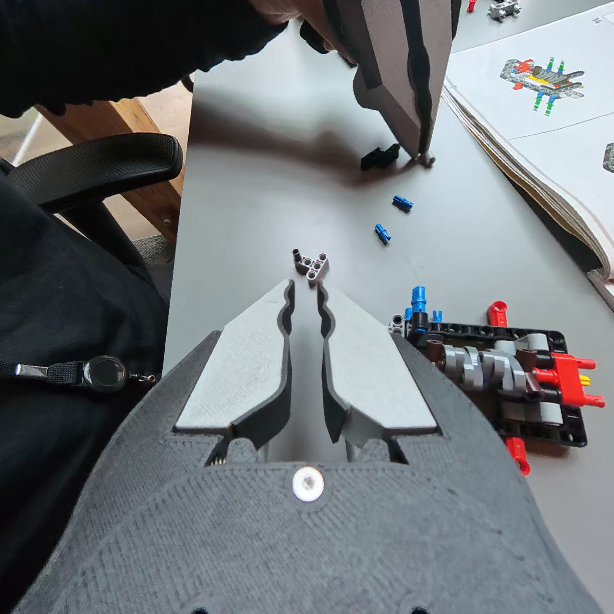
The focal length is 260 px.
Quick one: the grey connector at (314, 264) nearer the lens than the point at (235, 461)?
Nope.
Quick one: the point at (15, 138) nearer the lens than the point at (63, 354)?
Nope.
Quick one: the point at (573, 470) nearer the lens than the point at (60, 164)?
Yep.
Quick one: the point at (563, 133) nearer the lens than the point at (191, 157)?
Yep.
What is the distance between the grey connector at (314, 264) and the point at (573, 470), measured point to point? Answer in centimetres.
Approximately 17.3 cm.
